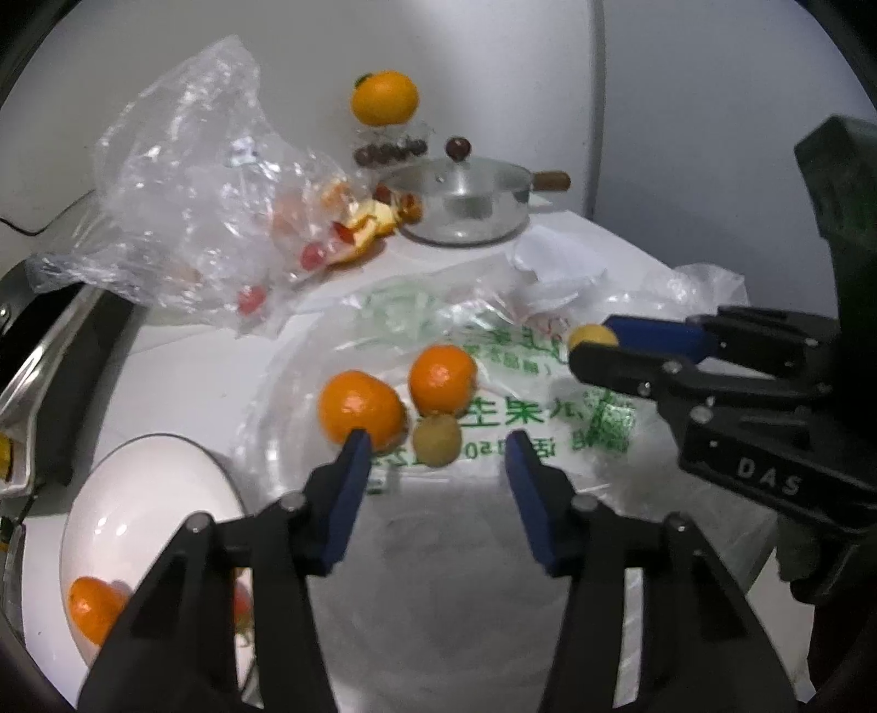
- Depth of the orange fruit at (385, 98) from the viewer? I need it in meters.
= 0.349
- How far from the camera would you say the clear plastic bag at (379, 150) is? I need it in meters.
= 0.416
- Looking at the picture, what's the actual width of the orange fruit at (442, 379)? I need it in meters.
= 0.035
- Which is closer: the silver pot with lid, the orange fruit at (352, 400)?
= orange fruit
